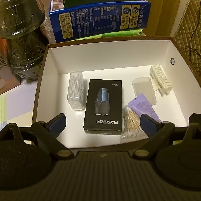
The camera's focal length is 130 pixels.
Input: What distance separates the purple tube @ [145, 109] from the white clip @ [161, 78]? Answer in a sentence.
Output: distance from the purple tube @ [145, 109] to the white clip @ [161, 78] is roughly 10.1 cm
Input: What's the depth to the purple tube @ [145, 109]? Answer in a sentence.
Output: The purple tube @ [145, 109] appears at a camera distance of 28.8 cm.
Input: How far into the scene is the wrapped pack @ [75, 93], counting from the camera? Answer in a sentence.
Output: The estimated depth of the wrapped pack @ [75, 93] from the camera is 29.0 cm.
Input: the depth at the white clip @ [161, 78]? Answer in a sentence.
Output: The camera sees the white clip @ [161, 78] at a depth of 33.0 cm.
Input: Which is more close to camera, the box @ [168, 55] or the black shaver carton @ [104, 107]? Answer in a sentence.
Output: When the box @ [168, 55] and the black shaver carton @ [104, 107] are compared by distance to the camera, the closer is the black shaver carton.
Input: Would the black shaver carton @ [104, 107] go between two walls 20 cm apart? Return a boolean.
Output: True
